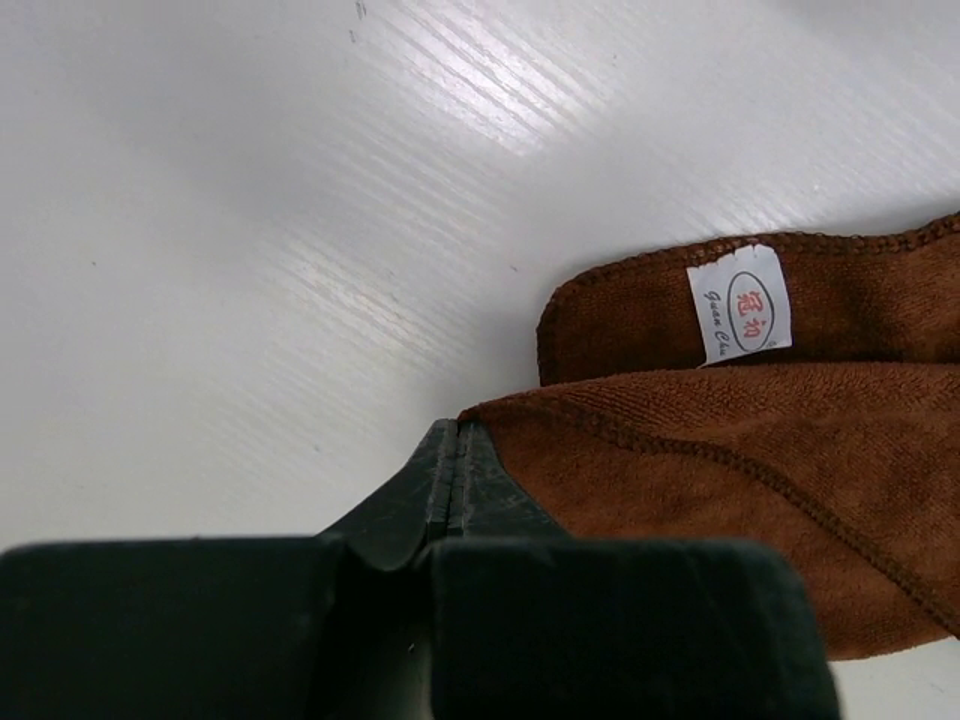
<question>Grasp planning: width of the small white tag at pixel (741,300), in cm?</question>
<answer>About 2.4 cm.</answer>
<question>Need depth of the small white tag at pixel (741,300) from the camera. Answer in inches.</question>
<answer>The depth is 6.4 in.</answer>
